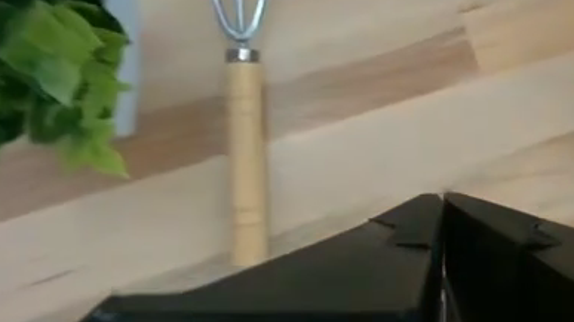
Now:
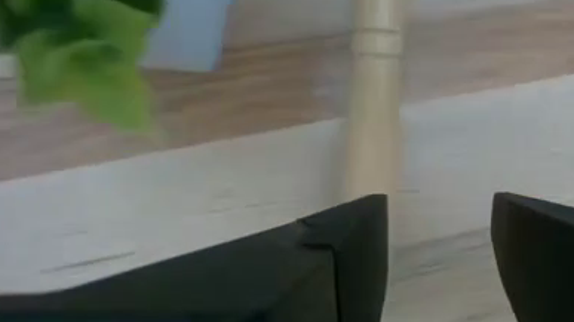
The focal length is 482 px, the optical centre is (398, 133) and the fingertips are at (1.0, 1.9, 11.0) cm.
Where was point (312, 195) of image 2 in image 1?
[211, 209]
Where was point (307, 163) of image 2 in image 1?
[206, 188]
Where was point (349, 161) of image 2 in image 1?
[233, 184]
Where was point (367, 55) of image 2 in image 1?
[237, 114]
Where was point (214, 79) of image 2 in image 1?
[134, 137]
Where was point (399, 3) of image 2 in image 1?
[256, 78]
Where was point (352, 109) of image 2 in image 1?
[231, 149]
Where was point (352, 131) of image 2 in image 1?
[232, 164]
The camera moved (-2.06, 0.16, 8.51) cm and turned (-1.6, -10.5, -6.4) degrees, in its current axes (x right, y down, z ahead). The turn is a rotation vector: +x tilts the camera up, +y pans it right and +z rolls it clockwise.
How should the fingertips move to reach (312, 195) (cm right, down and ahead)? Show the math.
Match in image 1: (211, 209)
Lens distortion: small
Without the rotation = (211, 209) rotated by (1.6, 10.5, 6.4) degrees = (301, 176)
Shift in y = 176 - 195 = -19 px
Pixels from centre = 176 - 133 = 43 px
Depth = (focal length * move down - pixels from centre * move ahead) / shift = (482 * 0.16 - 43 * 8.51) / (-19) = (77.12 - 365.93) / (-19) = -288.81 / (-19) = 15.2 cm
Right of the camera = (x - centre x) * depth / focal length = (312 - 398) * 15.2 / 482 = -2.7 cm
Down from the camera = (y - centre y) * depth / focal length = (195 - 133) * 15.2 / 482 = 2.0 cm
Offset = (right, down, depth) - fingertips = (-2.7, 2.0, 15.2) - (1.0, 1.9, 11.0) = (-3.7, 0.1, 4.2) cm
Between the fingers? no
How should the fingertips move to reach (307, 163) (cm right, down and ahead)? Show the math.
Match in image 1: (206, 188)
Lens distortion: small
Without the rotation = (206, 188) rotated by (1.6, 10.5, 6.4) degrees = (299, 156)
Shift in x = 299 - 307 = -8 px, too small to triangulate
Estimated depth ~ 14.9 cm
Right of the camera = (x - centre x) * depth / focal length = (307 - 398) * 14.9 / 482 = -2.8 cm
Down from the camera = (y - centre y) * depth / focal length = (163 - 133) * 14.9 / 482 = 0.9 cm
Offset = (right, down, depth) - fingertips = (-2.8, 0.9, 14.9) - (1.0, 1.9, 11.0) = (-3.8, -1.0, 3.9) cm
Between the fingers? no
